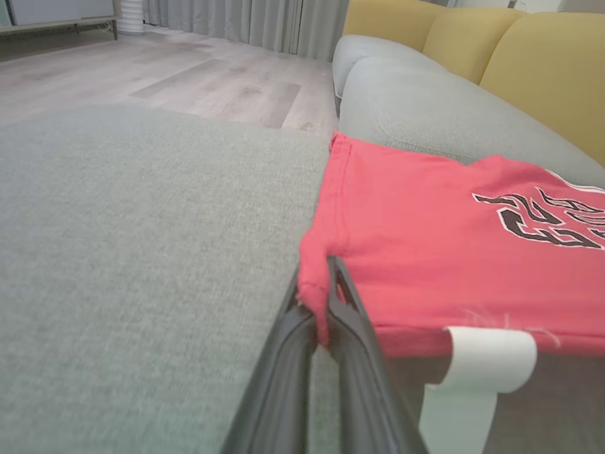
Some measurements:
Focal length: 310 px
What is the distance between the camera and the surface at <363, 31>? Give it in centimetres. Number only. 240.7
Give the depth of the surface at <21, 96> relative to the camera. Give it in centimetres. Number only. 126.0
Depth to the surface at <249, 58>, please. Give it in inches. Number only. 103.8
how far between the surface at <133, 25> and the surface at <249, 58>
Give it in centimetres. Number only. 98.2
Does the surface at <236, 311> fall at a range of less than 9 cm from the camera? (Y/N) N.
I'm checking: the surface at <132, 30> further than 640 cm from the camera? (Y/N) N.
